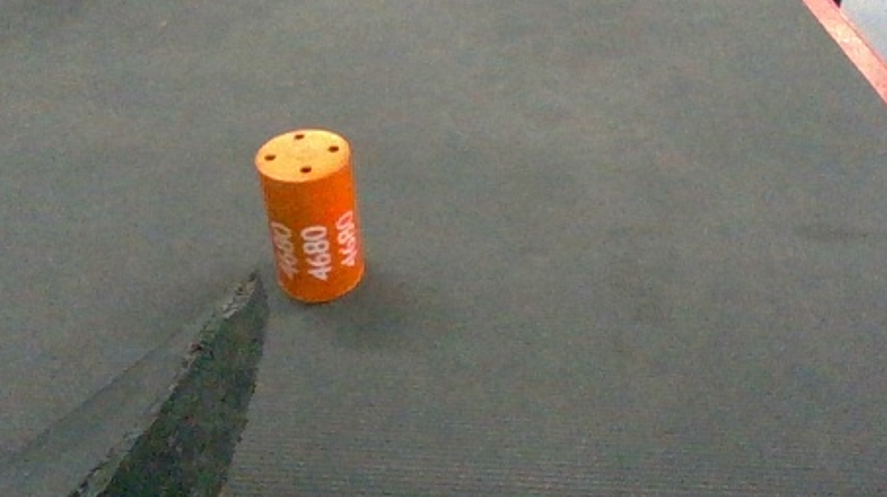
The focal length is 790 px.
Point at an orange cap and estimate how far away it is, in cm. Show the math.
Pixel: (304, 165)
Endpoints: (298, 132), (326, 300)
Apparent size = √((326 - 298)² + (300 - 132)²) = 170 px
True size ≈ 8.9 cm
Distance = focal length × true size / apparent size = 790 × 8.9 / 170 = 41.4 cm
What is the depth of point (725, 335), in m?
0.398
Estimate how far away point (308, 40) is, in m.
0.699
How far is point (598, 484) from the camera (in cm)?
33.1
